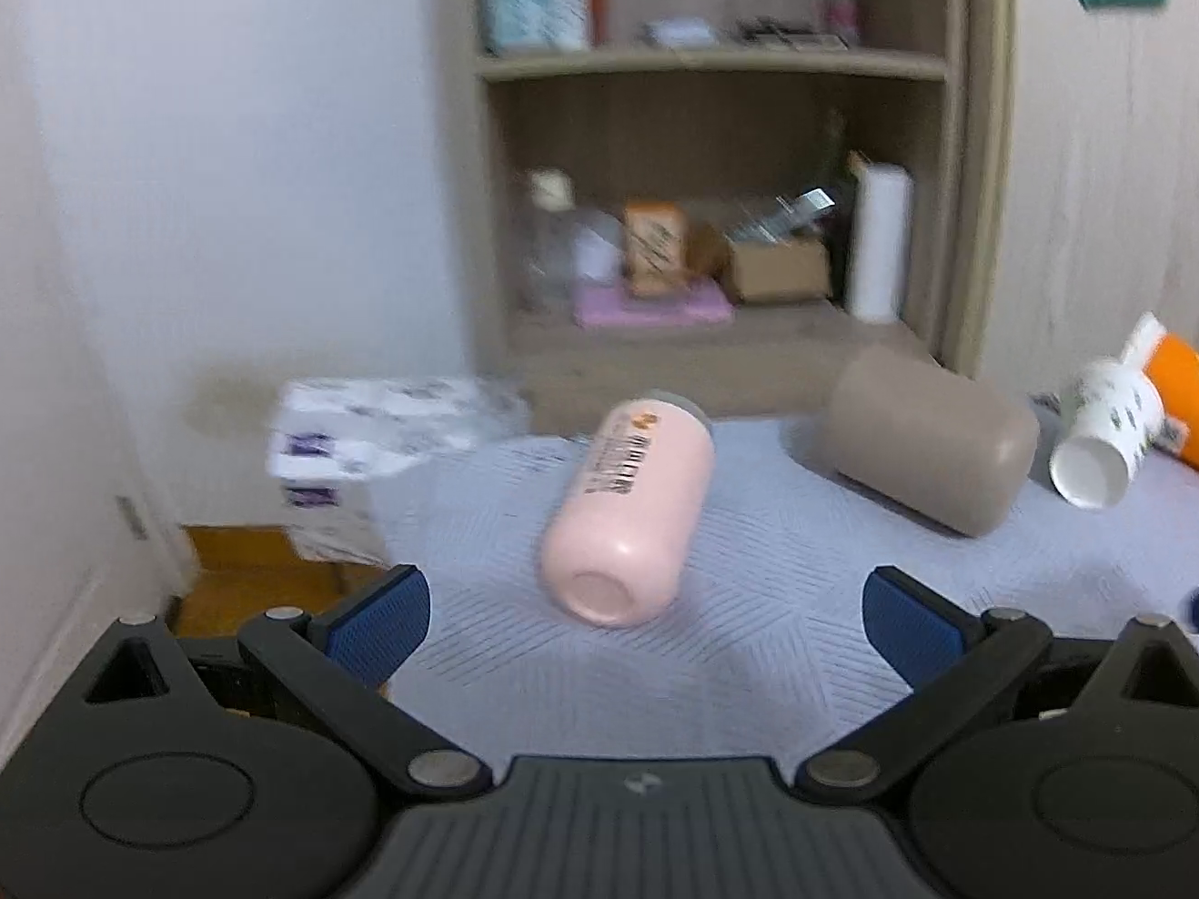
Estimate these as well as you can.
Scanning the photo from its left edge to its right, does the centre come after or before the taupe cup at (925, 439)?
before
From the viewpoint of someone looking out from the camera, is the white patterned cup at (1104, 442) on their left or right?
right
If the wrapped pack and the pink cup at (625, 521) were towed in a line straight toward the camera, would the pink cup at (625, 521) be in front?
yes
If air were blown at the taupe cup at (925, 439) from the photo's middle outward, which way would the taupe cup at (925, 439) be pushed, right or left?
right
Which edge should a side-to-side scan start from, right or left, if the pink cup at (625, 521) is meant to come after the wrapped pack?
left
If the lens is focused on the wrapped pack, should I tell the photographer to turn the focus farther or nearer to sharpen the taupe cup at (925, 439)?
nearer
